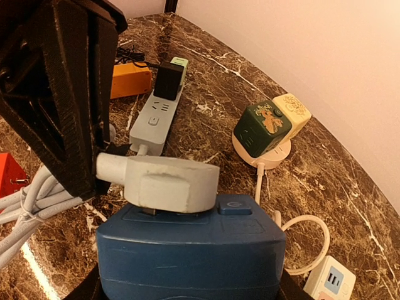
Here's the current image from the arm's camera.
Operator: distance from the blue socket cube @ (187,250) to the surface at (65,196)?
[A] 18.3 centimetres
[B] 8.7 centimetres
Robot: [B]
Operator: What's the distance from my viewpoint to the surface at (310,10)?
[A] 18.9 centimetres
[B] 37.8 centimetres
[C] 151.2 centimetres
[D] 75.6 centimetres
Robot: [B]
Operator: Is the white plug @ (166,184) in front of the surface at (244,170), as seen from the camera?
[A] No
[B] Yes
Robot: [B]
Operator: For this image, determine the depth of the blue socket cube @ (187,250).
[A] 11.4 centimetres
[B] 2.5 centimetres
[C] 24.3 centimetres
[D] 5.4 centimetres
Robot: [D]
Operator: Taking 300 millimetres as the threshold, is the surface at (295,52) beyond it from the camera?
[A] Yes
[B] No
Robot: [A]
